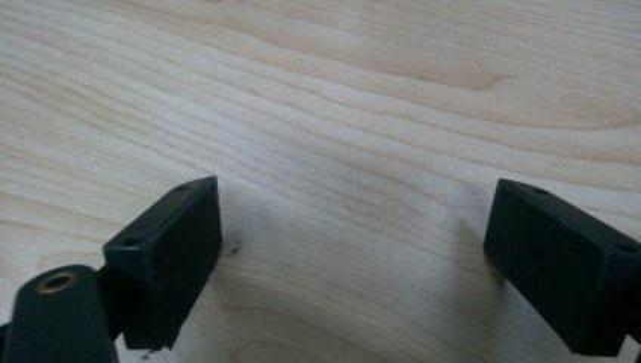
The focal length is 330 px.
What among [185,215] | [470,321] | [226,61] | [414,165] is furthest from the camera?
[226,61]

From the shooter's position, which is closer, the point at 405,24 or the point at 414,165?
the point at 414,165

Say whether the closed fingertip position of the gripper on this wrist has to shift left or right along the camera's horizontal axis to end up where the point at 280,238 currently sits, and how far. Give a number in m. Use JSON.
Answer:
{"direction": "left", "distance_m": 0.021}

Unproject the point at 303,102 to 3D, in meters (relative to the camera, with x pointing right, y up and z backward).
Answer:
(-0.007, 0.031, -0.128)

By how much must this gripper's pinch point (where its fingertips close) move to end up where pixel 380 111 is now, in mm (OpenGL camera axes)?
(14, 33, -13)

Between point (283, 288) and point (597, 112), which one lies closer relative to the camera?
point (283, 288)

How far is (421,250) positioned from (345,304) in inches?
1.14

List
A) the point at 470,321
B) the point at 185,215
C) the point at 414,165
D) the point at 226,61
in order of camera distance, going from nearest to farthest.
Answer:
1. the point at 185,215
2. the point at 470,321
3. the point at 414,165
4. the point at 226,61

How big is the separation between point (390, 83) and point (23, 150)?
5.53 inches

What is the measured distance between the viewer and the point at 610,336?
6.1cm

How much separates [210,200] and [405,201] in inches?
2.43

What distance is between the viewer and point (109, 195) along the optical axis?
11.2cm

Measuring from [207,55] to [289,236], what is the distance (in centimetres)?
8.8

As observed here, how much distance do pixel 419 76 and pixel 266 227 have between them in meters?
0.086

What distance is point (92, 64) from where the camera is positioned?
0.138 m

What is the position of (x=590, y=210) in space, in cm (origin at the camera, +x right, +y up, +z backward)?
(9.0, -1.0, -10.8)

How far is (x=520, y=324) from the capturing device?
9.3cm

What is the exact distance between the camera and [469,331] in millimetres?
93

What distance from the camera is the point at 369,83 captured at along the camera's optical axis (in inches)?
5.18

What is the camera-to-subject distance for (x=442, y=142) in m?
0.119

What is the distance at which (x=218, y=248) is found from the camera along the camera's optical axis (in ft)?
0.330

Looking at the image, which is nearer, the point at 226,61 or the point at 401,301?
the point at 401,301

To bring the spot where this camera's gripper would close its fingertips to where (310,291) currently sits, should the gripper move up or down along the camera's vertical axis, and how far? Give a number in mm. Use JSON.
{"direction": "down", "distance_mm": 26}

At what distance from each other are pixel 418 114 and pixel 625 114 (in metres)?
0.079

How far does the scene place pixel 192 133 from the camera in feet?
0.401

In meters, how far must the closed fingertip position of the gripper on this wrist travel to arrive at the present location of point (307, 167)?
0.018

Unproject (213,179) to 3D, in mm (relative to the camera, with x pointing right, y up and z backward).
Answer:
(-28, 1, -88)
